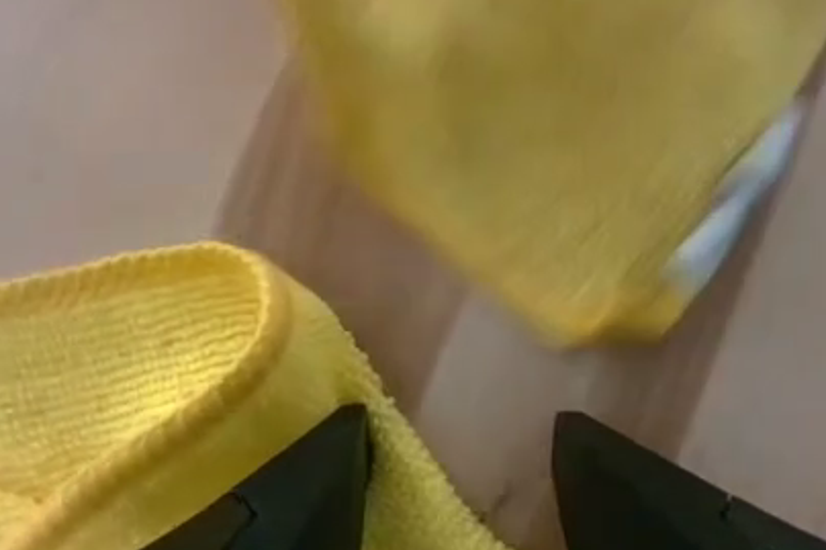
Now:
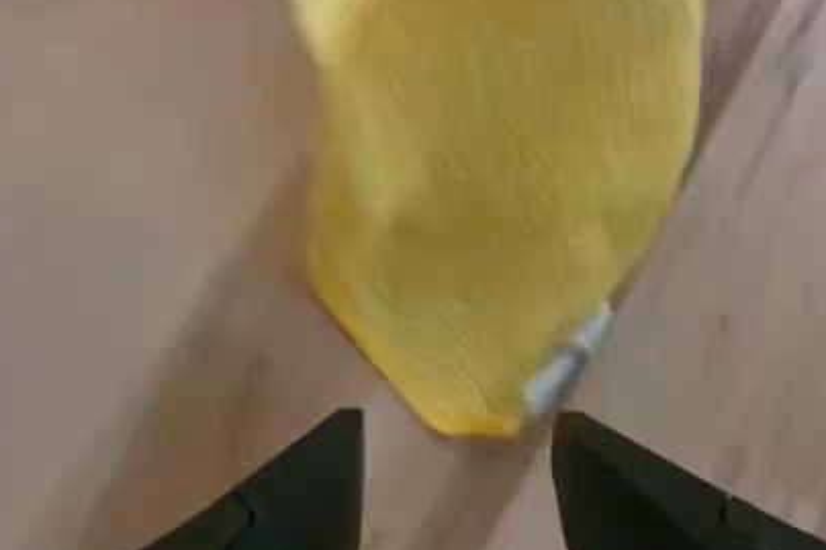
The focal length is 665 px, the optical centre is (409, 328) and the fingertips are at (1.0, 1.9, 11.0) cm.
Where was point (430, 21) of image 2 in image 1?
out of view
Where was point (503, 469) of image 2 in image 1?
[681, 353]
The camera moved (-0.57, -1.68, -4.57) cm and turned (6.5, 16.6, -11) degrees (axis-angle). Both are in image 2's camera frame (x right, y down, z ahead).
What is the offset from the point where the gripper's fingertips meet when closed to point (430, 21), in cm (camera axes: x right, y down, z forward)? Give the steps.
Same point in image 1: out of view, so can't triangulate
Estimated depth ~ 10.9 cm
Right of the camera = (x - centre x) * depth / focal length = (430 - 409) * 10.9 / 665 = 0.3 cm
Down from the camera = (y - centre y) * depth / focal length = (21 - 328) * 10.9 / 665 = -5.0 cm
Offset = (right, down, depth) - fingertips = (0.3, -5.0, 10.9) - (1.0, 1.9, 11.0) = (-0.7, -6.9, -0.1) cm
Would closing now pinch that exact spot? no
